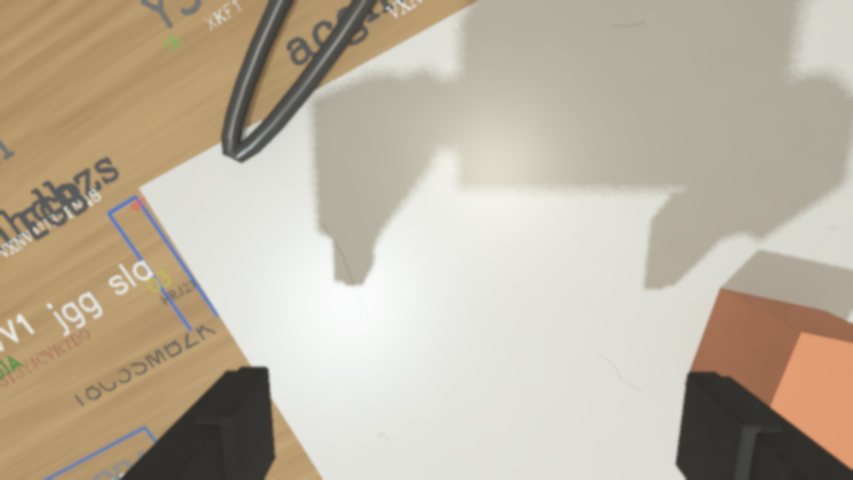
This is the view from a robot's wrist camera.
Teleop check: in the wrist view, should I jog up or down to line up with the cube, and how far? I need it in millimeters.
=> up by 2 mm
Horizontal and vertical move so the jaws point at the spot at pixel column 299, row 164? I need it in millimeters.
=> left by 61 mm, then up by 59 mm
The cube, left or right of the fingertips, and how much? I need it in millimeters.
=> right by 97 mm
